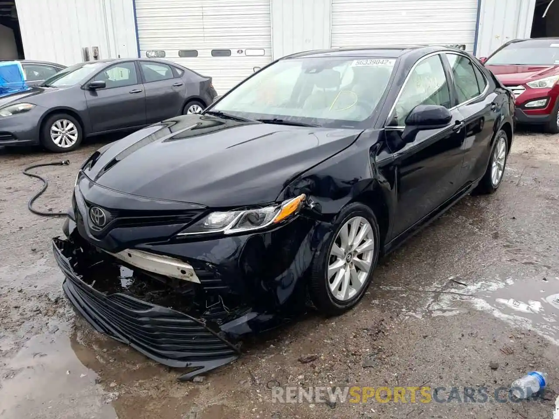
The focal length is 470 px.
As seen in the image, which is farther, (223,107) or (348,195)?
(223,107)

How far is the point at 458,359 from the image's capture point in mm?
2508

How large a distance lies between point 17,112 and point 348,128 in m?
5.75

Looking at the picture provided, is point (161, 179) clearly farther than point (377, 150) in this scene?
No

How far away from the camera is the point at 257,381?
2.34 meters

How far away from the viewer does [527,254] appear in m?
3.73

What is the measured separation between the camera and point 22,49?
22.3 m

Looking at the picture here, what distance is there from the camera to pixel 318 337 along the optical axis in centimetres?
268

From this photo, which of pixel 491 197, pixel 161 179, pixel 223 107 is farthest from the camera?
pixel 491 197

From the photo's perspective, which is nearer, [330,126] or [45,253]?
[330,126]

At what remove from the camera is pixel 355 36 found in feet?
45.1

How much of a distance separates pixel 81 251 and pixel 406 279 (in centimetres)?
215

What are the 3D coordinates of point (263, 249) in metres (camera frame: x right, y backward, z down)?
(-0.08, -2.29, 0.19)

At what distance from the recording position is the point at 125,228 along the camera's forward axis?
2326mm

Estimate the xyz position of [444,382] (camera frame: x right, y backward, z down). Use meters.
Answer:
(0.81, -2.33, 0.85)

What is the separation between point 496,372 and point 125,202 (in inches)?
80.7

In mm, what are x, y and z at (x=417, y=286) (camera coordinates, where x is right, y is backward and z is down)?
(944, -3248, 531)

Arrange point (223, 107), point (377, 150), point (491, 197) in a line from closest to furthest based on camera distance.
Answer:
point (377, 150) < point (223, 107) < point (491, 197)

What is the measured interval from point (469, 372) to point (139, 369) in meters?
1.69

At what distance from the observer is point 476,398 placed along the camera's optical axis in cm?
223

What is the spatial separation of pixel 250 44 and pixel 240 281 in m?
12.9

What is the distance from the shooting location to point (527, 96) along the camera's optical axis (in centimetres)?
788

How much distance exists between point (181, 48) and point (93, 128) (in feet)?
24.4
